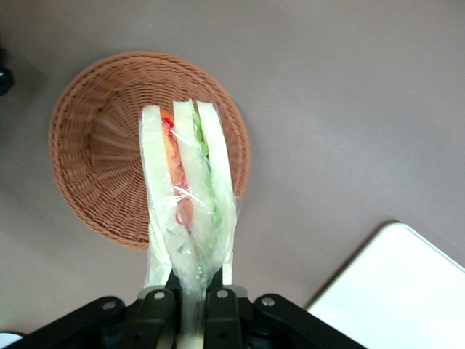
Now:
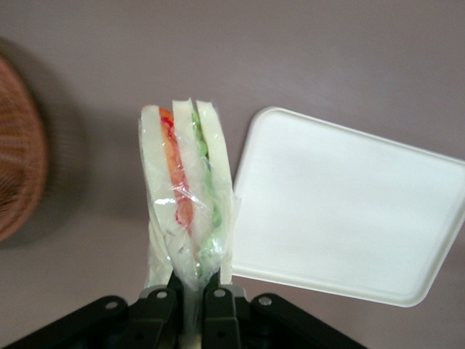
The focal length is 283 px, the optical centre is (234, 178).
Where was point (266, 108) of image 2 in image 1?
[398, 219]
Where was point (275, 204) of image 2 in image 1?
[369, 290]
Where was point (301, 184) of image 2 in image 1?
[396, 282]
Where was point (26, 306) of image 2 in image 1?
hidden
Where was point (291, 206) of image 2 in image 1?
[380, 296]
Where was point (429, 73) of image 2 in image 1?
out of view
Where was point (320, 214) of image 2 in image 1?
[399, 309]
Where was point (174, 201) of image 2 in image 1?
moved
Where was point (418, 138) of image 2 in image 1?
out of view
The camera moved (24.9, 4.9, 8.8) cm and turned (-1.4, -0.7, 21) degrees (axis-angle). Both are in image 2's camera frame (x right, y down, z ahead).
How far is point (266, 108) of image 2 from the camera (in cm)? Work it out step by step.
Same point in image 1: (398, 219)
Lens distortion: small
With the camera's turn undone = (398, 219) rotated by (1.4, 0.7, -21) degrees = (405, 150)
Shift in x = 405 − 266 = 139 px
Pixels from centre = 405 − 234 = 171 px
Depth = (focal length × move right − pixels from centre × move ahead) / shift = (283 × 24.9 − 171 × 8.8) / 139 = (7046.7 − 1504.8) / 139 = 5541.9 / 139 = 39.9 cm
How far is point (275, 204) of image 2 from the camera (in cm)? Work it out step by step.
Same point in image 1: (369, 290)
Lens distortion: small
With the camera's turn undone = (369, 290) rotated by (1.4, 0.7, -21) degrees = (402, 227)
Shift in x = 402 − 275 = 127 px
Pixels from centre = 402 − 234 = 168 px
Depth = (focal length × move right − pixels from centre × move ahead) / shift = (283 × 24.9 − 168 × 8.8) / 127 = (7046.7 − 1478.4) / 127 = 5568.3 / 127 = 43.8 cm
